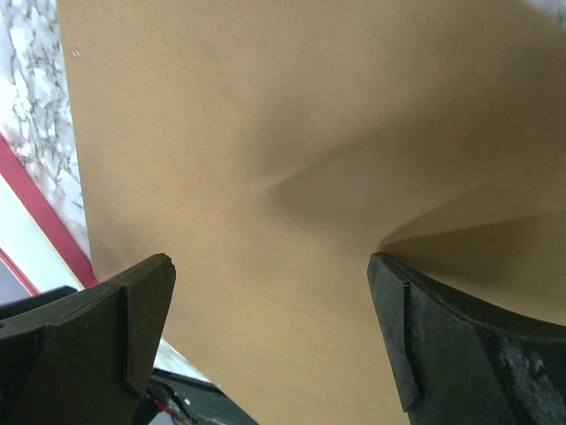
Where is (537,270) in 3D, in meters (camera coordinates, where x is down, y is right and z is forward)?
(0.020, 0.089, 0.121)

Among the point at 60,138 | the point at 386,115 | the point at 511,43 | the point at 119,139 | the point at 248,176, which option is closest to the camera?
the point at 511,43

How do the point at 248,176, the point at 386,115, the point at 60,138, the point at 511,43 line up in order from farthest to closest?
the point at 60,138 → the point at 248,176 → the point at 386,115 → the point at 511,43

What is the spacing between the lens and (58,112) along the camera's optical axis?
0.245 metres

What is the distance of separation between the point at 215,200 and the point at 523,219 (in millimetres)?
148

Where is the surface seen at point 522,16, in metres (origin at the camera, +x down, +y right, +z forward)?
(-0.050, 0.060, 0.087)

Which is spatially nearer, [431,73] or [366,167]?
[431,73]

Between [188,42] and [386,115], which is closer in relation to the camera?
[386,115]

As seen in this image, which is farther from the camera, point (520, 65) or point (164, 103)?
point (164, 103)

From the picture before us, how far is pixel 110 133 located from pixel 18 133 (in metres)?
0.150

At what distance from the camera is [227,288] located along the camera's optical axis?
0.250 m

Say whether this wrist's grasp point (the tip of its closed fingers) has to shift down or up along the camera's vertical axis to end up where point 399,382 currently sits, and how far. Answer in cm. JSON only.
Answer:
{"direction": "down", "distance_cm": 3.6}

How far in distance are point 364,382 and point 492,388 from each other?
0.174 meters

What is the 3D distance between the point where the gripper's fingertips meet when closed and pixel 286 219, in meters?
0.034

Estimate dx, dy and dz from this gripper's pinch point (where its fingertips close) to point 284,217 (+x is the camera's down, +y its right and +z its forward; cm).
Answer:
(-1.8, 0.6, 2.8)

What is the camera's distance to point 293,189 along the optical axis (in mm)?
164

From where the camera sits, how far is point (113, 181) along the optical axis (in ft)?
0.839

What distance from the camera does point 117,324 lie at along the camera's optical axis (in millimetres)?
99

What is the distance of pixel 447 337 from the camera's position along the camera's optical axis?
79 mm

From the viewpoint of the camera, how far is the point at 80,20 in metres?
0.179

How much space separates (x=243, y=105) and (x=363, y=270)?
0.309 ft

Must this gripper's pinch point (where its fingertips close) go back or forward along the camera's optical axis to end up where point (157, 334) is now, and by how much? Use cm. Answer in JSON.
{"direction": "back", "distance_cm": 2.0}

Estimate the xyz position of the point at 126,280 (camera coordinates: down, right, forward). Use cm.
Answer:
(2.1, -5.0, 10.8)

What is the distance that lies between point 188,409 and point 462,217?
0.550 m

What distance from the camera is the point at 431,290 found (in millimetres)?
97

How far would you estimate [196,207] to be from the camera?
0.705 ft

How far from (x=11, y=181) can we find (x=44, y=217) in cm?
4.6
